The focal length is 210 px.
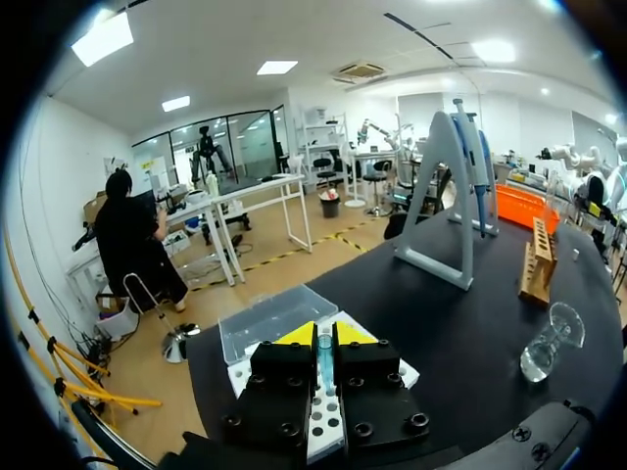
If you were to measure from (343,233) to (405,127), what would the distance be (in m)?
2.339

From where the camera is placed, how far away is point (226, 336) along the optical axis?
230 millimetres

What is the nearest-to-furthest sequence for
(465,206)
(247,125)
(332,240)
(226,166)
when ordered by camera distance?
(465,206)
(332,240)
(226,166)
(247,125)

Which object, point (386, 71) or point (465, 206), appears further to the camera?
point (386, 71)

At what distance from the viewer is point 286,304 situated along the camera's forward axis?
27.5 centimetres

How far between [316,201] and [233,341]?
3544 millimetres

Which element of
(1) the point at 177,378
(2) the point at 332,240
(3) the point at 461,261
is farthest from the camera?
(2) the point at 332,240

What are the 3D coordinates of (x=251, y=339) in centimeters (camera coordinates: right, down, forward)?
(-9.1, 11.8, 23.2)

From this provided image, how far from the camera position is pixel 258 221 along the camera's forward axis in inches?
121.40

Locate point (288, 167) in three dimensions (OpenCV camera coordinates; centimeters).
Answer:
(-96.6, -213.1, 540.1)

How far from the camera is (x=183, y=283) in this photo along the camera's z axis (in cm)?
142.0

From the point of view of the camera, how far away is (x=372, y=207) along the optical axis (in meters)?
3.071

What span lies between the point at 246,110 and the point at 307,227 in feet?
15.653

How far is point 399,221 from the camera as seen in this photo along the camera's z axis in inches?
48.32

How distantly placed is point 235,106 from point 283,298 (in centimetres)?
597.8

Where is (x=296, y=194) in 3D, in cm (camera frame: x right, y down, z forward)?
(-23.3, -43.6, 173.5)

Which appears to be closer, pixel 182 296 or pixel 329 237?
pixel 182 296

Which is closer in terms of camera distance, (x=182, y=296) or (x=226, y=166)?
(x=182, y=296)

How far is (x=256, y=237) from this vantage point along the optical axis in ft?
8.424

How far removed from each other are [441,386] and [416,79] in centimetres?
515.8

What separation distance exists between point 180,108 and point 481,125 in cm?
715.7

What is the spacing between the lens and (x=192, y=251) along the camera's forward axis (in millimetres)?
2455

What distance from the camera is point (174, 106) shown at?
2730 millimetres
